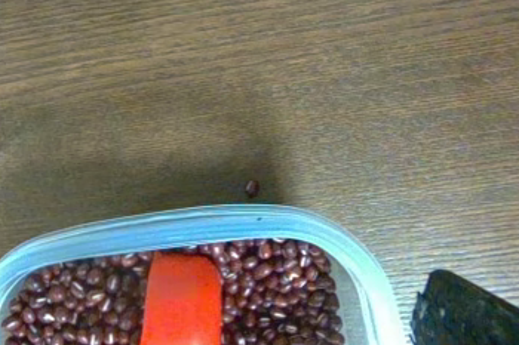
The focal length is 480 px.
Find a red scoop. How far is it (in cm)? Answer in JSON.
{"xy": [180, 323], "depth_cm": 18.0}
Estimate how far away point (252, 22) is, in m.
0.247
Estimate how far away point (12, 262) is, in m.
0.178
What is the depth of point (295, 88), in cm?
24.4
